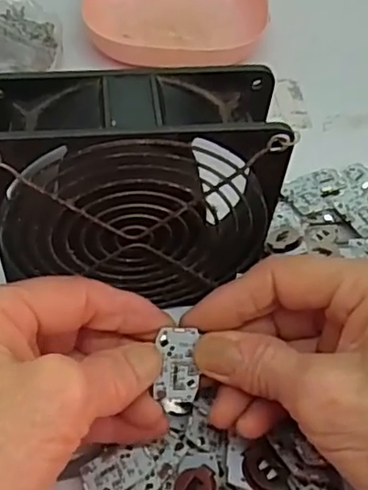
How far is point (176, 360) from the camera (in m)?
0.229
